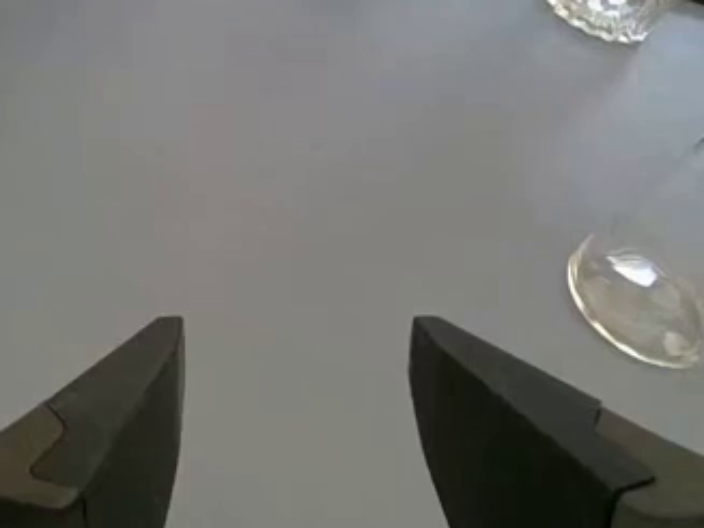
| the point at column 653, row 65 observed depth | 43.5 centimetres |
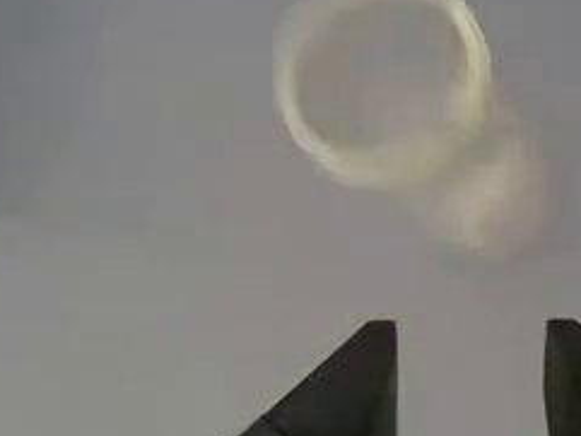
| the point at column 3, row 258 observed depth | 36.3 centimetres |
